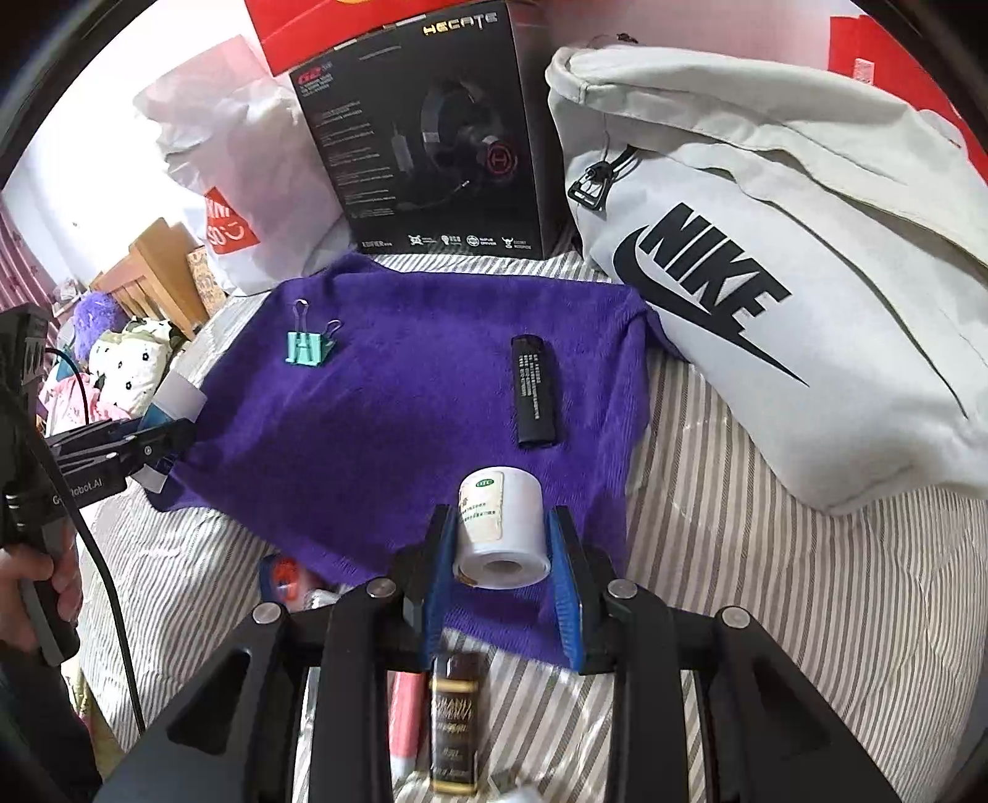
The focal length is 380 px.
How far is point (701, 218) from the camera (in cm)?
15.6
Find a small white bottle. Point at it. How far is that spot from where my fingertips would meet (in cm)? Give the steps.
Where the fingertips would meet: at (505, 524), depth ≈ 12.9 cm
Small white bottle: at (502, 524), depth ≈ 10.3 cm
Forward = object depth - fingertip depth = 10.3 - 12.9 = -2.6 cm
Right of the fingertips ≈ -0.1 cm
Down from the fingertips ≈ -0.7 cm
Straight-line distance = √(forward² + right² + down²) = √((-2.6)² + (-0.1)² + (-0.7)²) = 2.7 cm
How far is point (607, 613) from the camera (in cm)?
7.1
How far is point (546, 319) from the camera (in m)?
0.247
